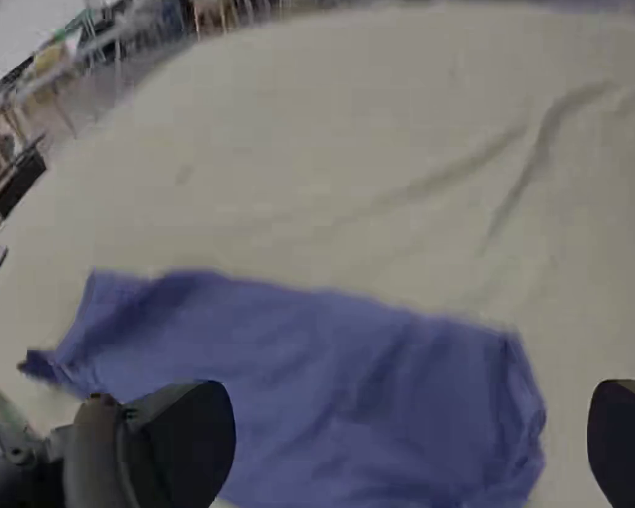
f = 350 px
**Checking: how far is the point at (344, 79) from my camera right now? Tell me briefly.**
That's 653 mm.

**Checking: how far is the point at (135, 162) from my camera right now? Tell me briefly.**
That's 684 mm.

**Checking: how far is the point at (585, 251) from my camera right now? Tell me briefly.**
That's 268 mm.

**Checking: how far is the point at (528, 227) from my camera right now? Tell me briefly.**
That's 308 mm.

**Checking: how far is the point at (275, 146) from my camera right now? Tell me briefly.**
That's 540 mm.

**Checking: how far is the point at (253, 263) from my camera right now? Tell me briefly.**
That's 390 mm.

